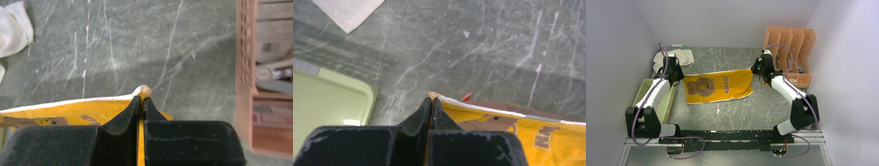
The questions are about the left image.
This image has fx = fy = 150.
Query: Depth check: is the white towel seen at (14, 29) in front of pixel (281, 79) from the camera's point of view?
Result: No
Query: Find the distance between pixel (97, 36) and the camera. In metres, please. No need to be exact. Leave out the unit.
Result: 0.36
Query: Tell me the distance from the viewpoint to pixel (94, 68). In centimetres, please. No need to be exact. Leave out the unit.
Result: 36
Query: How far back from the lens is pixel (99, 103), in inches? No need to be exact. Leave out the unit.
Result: 7
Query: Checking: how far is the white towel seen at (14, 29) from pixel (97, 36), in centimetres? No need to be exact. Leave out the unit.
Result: 30
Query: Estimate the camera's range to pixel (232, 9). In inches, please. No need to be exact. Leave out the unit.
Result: 10
